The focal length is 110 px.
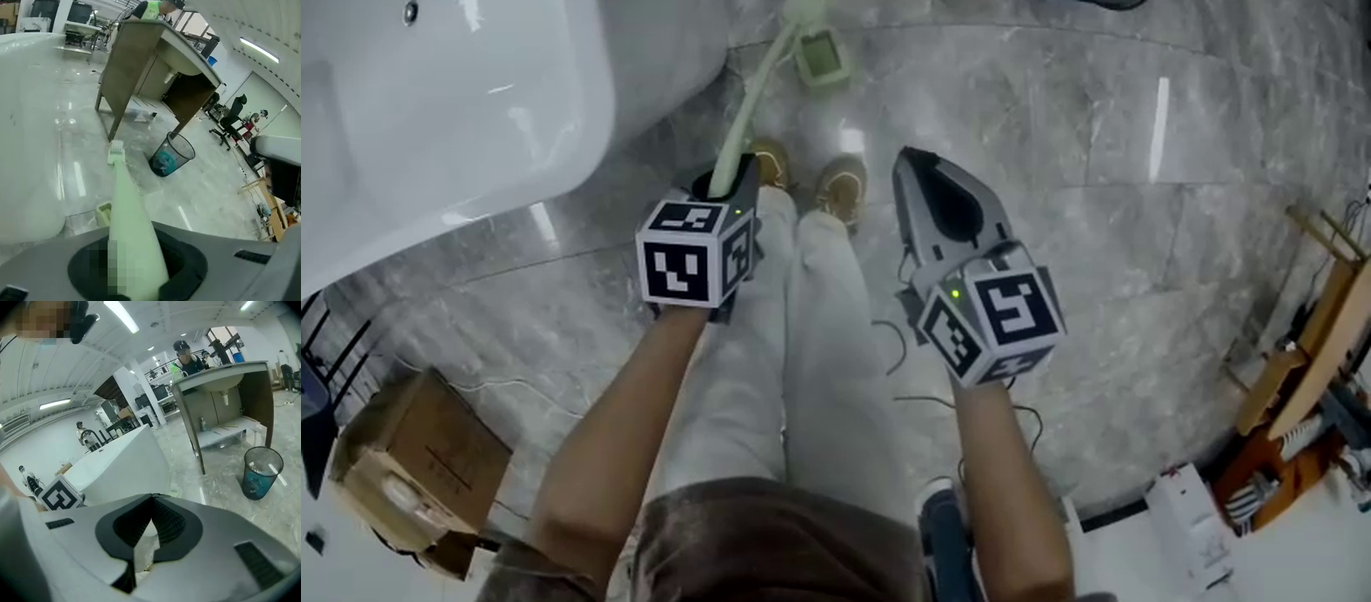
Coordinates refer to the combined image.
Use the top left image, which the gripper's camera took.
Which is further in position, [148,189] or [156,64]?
[156,64]

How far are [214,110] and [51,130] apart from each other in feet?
16.432

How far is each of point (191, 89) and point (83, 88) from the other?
1183mm

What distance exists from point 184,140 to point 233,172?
1692 mm

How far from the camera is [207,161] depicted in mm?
1472

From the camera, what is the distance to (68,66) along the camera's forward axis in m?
1.432

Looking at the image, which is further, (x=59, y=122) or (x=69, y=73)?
(x=69, y=73)

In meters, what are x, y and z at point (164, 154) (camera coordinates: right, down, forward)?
(0.090, 0.026, 0.737)

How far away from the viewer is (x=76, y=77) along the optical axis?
4.065 feet

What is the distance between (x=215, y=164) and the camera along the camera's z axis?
155.8cm

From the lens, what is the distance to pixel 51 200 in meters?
0.370

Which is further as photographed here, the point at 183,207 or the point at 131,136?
the point at 131,136

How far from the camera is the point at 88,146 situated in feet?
2.213

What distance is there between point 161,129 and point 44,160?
1.135 metres

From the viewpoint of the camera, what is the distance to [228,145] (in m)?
2.574

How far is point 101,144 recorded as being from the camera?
29.10 inches

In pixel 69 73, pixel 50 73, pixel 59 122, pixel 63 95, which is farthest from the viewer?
pixel 69 73

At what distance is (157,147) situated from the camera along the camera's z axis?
1051mm

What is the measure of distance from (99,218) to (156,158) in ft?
1.726

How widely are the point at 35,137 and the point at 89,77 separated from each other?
1.397m

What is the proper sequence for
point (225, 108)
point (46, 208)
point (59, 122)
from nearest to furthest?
point (46, 208) < point (59, 122) < point (225, 108)

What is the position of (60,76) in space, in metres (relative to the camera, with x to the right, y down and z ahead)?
(-1.129, -1.019, 1.100)

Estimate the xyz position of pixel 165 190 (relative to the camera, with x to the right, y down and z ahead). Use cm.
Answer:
(11.2, 28.1, 76.8)
